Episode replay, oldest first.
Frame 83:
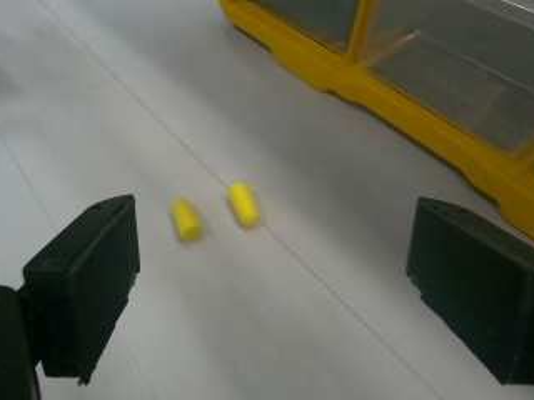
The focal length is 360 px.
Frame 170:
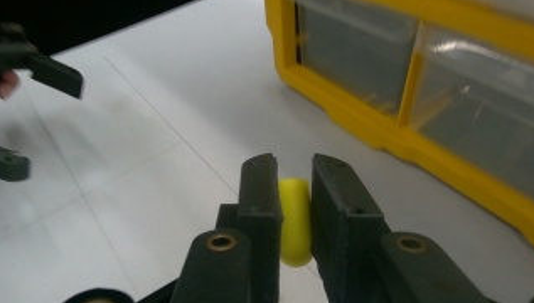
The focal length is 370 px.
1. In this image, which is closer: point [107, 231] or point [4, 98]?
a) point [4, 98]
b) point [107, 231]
b
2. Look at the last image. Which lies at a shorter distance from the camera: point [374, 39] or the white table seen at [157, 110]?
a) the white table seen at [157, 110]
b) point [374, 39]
b
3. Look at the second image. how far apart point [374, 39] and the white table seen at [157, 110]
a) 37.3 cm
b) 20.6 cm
b
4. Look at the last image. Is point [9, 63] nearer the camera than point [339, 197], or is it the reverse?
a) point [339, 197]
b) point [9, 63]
a
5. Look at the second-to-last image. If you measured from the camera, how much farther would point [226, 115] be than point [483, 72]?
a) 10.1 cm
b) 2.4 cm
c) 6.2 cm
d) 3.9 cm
c
